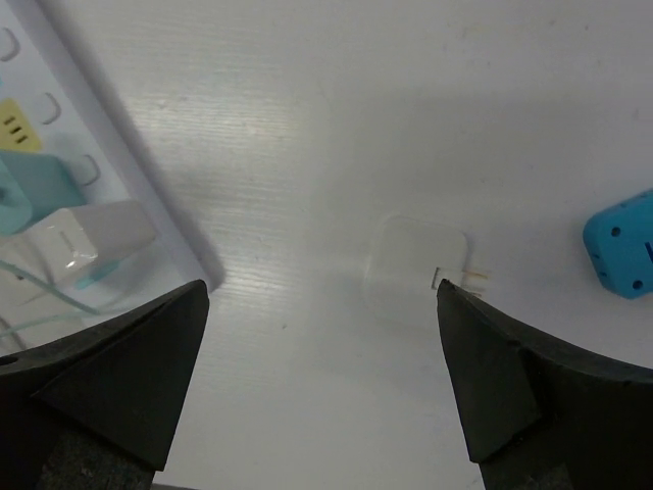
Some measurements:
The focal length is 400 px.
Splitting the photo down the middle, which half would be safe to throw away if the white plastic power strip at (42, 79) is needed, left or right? right
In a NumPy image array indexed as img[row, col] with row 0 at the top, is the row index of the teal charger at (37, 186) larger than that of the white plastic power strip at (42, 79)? yes
